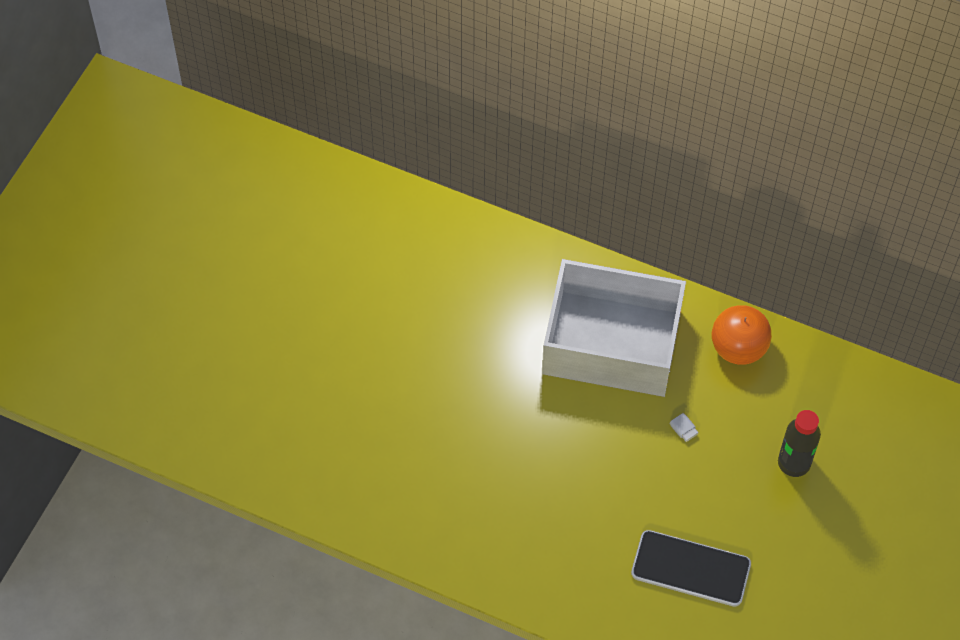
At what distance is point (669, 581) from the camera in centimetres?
278.7

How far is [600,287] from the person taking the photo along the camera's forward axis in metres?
2.980

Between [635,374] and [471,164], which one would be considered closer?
[635,374]

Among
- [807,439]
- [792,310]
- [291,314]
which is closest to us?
[807,439]

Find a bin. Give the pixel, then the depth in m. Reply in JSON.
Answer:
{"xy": [612, 327], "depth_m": 2.985}

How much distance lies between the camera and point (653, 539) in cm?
281.7

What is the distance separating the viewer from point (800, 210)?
3.163 metres

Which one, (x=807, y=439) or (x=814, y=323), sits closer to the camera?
(x=807, y=439)

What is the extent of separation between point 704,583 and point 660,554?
70mm

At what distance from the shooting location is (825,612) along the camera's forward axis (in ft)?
9.106

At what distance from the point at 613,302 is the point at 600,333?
5.5cm

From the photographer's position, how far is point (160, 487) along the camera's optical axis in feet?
12.315

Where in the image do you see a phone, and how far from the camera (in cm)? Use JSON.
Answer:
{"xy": [691, 568], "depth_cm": 279.7}

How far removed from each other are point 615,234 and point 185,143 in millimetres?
738

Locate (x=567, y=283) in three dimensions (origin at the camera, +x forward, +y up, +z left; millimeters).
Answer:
(2989, 52, -124)

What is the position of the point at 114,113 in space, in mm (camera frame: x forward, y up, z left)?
(3167, 311, 550)

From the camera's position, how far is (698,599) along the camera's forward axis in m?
2.784

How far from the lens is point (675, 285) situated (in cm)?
293.4

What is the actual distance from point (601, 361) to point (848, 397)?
1.165 ft
